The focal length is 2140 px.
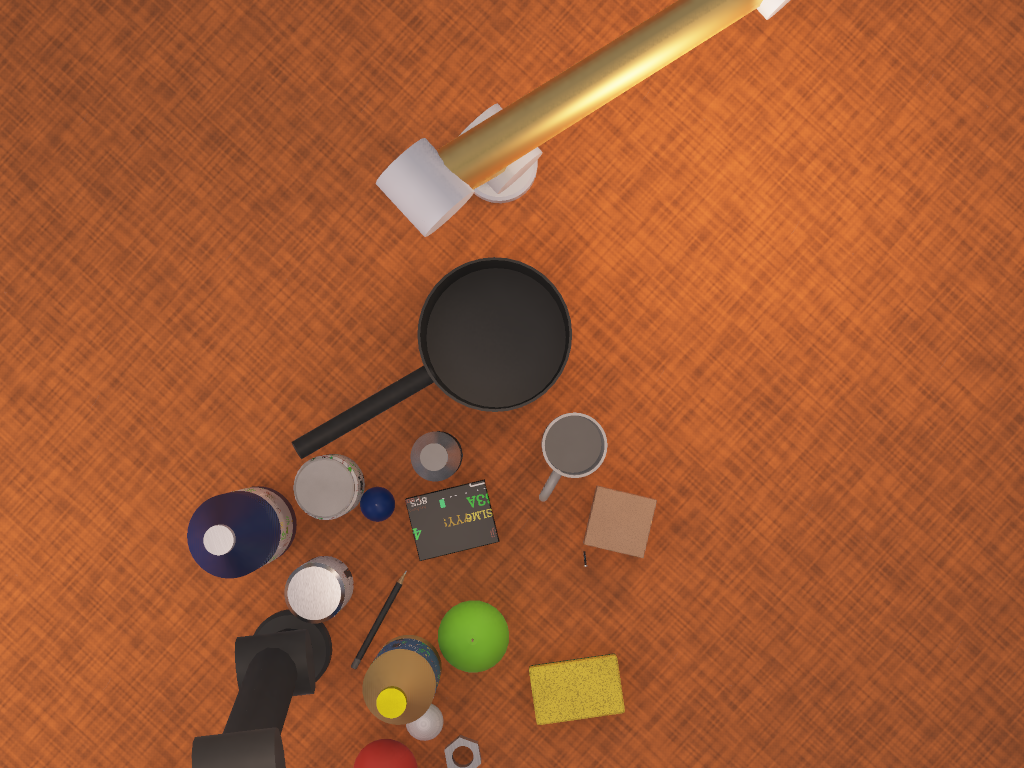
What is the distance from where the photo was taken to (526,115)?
2.111 meters

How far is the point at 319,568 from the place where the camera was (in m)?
2.314

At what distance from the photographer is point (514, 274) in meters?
2.436

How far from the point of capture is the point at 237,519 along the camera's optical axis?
2.166 m

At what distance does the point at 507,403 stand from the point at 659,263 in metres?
0.236

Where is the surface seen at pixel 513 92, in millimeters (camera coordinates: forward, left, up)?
(2443, -2, 333)

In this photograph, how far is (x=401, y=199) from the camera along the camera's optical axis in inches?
81.60

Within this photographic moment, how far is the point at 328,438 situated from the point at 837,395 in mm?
583

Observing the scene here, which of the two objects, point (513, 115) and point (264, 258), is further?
point (264, 258)

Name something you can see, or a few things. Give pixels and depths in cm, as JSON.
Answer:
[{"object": "mug", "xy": [572, 448], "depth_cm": 243.2}, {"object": "ball", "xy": [427, 724], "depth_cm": 239.0}]

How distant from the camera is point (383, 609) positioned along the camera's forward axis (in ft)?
7.965

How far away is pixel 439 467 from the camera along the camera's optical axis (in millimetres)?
2312

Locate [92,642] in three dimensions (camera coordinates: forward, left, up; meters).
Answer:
(2.437, 0.479, -0.295)

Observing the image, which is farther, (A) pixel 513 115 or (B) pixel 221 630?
(B) pixel 221 630

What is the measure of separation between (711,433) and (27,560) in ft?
2.605

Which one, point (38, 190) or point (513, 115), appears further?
point (38, 190)

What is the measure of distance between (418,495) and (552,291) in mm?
278

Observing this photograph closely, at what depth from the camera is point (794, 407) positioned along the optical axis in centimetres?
243.4
